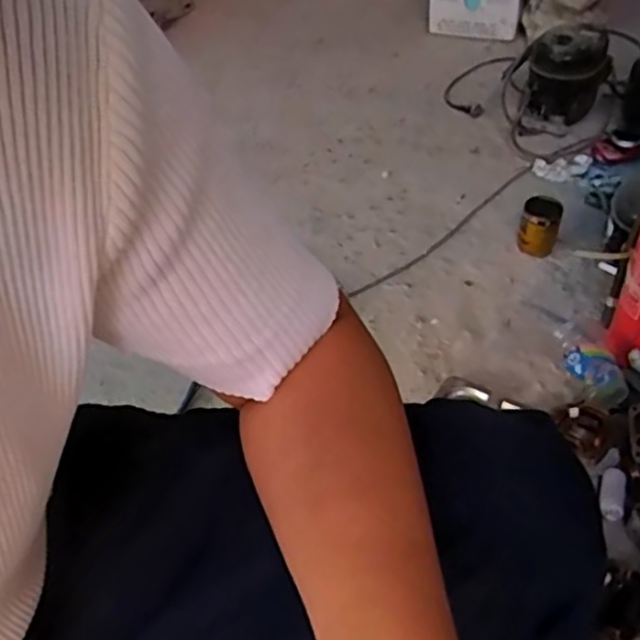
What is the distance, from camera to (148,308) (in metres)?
0.241

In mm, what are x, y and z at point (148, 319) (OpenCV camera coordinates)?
(-64, 0, 247)

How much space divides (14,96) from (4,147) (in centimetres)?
1.3

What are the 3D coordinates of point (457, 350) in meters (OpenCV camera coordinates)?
(0.215, 0.048, 1.034)

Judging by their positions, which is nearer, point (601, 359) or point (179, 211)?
point (179, 211)

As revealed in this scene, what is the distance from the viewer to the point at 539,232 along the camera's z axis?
113.8 cm

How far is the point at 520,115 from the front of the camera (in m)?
1.482

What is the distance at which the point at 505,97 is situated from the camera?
1.496 meters

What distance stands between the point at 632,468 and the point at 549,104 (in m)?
0.884

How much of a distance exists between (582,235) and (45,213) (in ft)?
3.712

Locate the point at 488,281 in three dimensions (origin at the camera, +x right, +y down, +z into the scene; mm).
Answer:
(300, -70, 1179)

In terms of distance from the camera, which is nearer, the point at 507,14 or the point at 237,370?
the point at 237,370

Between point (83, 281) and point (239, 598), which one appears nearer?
point (83, 281)

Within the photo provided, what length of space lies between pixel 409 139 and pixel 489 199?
0.286 meters

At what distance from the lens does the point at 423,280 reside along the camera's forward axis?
1147mm

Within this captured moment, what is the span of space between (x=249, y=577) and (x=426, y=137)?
1.233 m

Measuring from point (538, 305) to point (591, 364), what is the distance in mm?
206

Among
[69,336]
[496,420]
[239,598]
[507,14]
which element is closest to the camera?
[69,336]

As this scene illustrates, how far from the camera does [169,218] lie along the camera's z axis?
0.217m

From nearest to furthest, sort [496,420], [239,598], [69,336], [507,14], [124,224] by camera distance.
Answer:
[124,224]
[69,336]
[496,420]
[239,598]
[507,14]

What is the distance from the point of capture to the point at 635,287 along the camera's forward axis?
899 millimetres

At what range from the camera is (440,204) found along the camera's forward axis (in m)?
1.336

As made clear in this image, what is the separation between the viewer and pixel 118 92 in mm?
182
